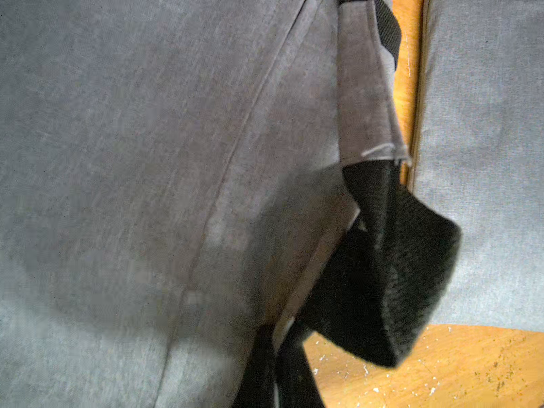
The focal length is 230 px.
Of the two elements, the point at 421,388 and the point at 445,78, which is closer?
the point at 445,78

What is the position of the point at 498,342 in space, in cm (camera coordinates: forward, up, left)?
(42.1, -23.4, -40.9)

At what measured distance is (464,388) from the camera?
1.262 feet

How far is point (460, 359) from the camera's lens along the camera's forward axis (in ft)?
1.235

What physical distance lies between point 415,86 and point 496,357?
47.9 cm

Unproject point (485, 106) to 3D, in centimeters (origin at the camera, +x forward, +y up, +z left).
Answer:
(25.9, 10.2, -23.8)

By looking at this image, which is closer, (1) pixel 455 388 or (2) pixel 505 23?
(2) pixel 505 23

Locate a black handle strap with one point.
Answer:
(397, 265)

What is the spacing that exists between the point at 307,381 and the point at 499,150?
0.315 metres

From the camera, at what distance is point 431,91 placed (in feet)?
0.874

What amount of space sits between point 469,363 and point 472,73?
41.9cm

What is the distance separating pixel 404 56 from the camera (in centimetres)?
27.6

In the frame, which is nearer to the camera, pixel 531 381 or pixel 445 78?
pixel 445 78

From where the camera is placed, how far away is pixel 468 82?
0.263 m

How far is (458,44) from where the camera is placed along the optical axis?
266 millimetres

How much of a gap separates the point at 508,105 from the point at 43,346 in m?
0.422

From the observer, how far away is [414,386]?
33.3 centimetres

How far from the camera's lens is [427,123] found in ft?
0.862
